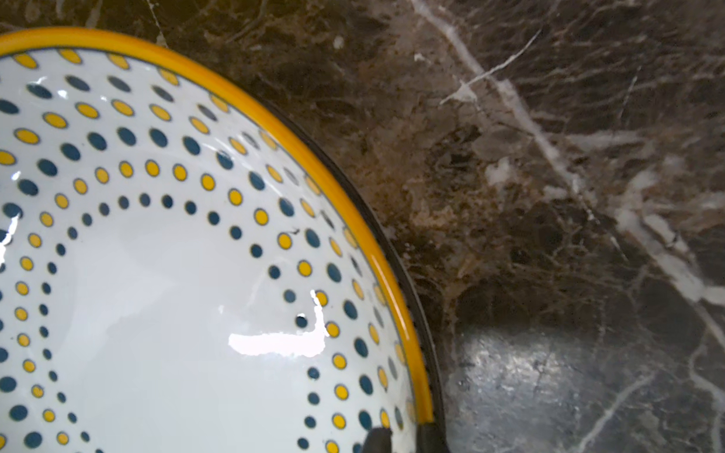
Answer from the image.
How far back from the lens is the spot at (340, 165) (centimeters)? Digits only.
14.2
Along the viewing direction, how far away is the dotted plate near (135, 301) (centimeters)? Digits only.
15.4
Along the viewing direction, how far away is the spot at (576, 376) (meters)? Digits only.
0.125
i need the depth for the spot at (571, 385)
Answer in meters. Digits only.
0.126
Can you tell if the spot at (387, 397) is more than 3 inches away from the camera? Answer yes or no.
yes
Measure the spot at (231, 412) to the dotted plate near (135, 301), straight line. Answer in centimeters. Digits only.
5.2
